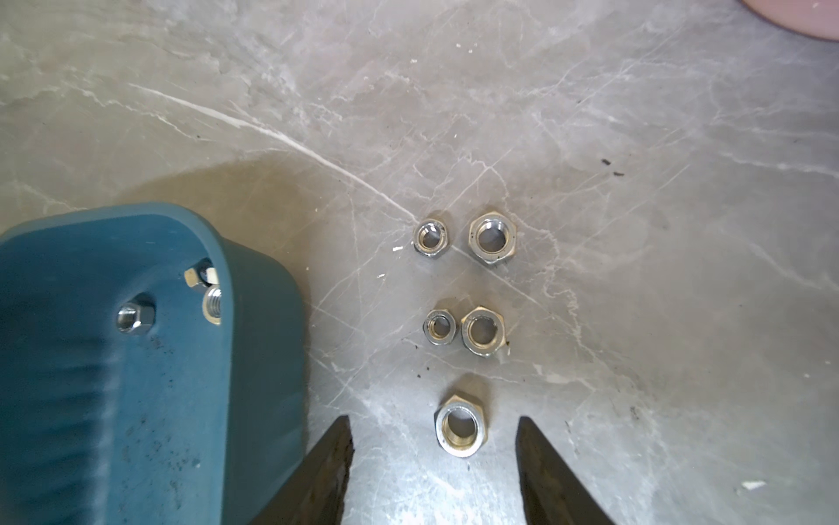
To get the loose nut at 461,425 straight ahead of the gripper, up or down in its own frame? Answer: Move the gripper down.
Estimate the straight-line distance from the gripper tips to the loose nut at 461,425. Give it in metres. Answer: Looks like 0.059 m.
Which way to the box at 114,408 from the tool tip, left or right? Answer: Hmm, left.
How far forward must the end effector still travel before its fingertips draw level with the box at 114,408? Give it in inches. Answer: Estimated 2.5 in.
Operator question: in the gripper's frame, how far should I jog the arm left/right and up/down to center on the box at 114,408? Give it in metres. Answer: It's 0.199 m to the left and 0.071 m down in the gripper's frame.
